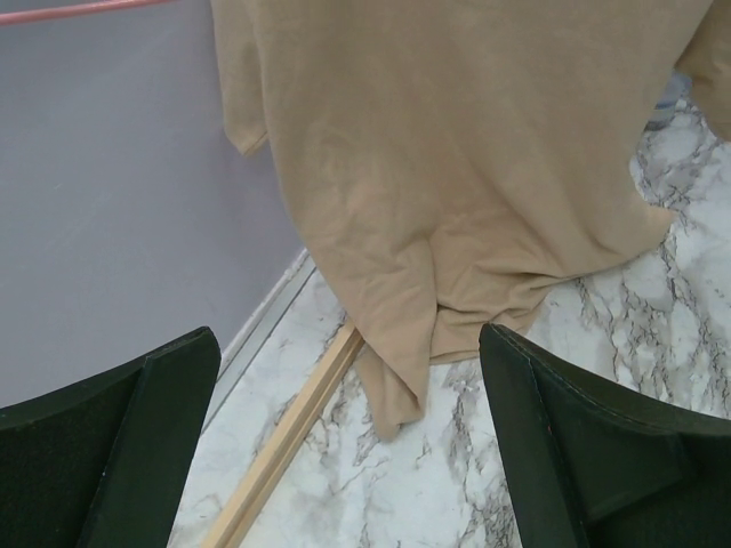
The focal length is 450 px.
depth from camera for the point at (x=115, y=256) 38 cm.
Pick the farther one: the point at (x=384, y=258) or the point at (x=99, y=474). The point at (x=384, y=258).
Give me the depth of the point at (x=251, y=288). 55 cm.
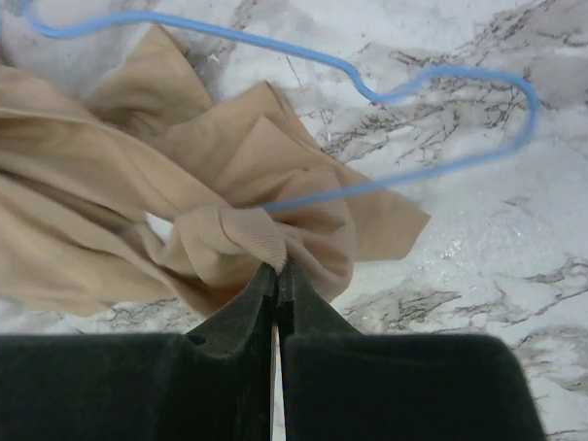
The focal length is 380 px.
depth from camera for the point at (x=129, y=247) 20 cm.
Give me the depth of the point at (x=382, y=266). 25 cm.
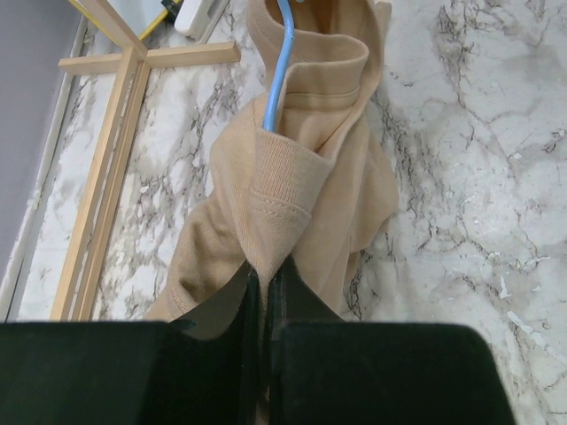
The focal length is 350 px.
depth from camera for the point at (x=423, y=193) 34 cm.
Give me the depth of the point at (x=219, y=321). 8 cm.
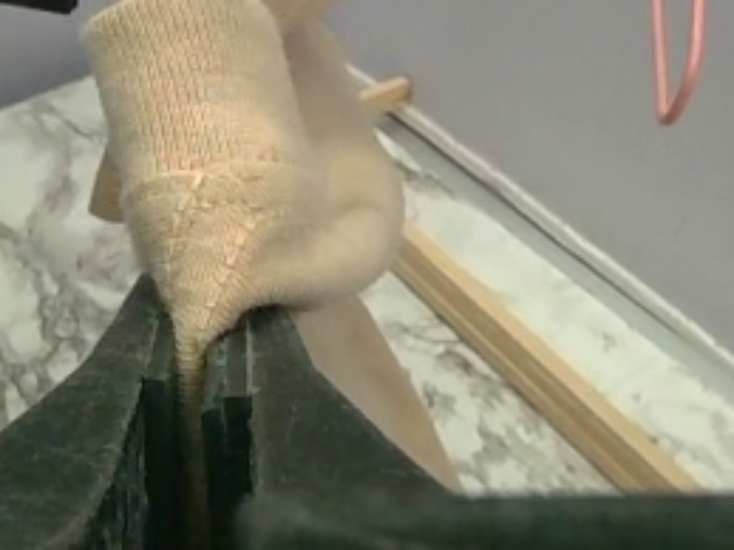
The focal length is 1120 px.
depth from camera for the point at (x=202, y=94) 13 cm.
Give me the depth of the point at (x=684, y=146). 77 cm.
